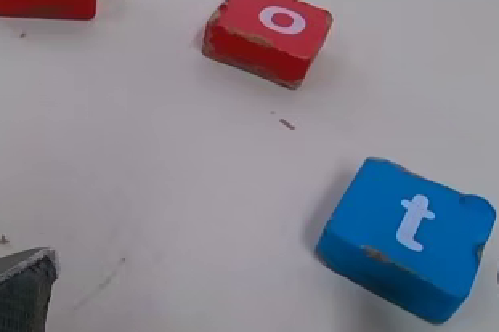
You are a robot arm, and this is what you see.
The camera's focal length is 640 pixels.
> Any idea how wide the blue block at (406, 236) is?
around 3.0 cm
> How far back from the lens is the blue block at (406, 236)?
around 13.0 cm
